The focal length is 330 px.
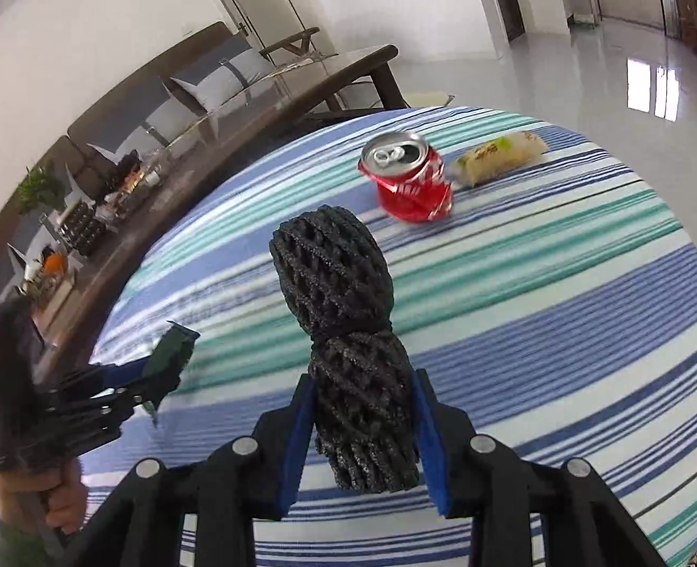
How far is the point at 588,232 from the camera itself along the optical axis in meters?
0.184

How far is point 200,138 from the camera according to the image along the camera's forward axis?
0.778 m

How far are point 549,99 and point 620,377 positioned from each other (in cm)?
173.5

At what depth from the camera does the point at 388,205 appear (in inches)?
10.17

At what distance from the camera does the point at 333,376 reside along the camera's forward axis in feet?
0.379

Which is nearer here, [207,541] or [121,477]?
[207,541]

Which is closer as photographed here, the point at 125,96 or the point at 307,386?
the point at 307,386

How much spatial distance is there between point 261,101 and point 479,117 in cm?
64.5

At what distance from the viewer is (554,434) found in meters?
0.122

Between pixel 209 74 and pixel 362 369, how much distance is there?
2231 mm

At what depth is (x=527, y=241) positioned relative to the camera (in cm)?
20.2

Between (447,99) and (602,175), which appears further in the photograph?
(447,99)

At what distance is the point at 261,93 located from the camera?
854 millimetres

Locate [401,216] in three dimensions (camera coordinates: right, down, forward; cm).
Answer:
(4.1, -5.2, 24.9)

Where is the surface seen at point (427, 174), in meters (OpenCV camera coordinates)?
(0.057, -0.081, 0.226)

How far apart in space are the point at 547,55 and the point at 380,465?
2.852 meters

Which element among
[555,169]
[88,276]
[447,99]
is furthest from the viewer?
[447,99]

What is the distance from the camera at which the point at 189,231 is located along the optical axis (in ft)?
1.454

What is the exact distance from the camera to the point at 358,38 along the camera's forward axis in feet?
7.451

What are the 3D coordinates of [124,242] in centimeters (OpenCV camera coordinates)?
(-41.8, -8.3, 50.3)

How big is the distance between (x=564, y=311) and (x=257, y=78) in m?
2.200

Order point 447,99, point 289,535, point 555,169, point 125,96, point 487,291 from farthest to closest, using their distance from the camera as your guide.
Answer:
1. point 125,96
2. point 447,99
3. point 555,169
4. point 487,291
5. point 289,535

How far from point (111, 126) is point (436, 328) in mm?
2127
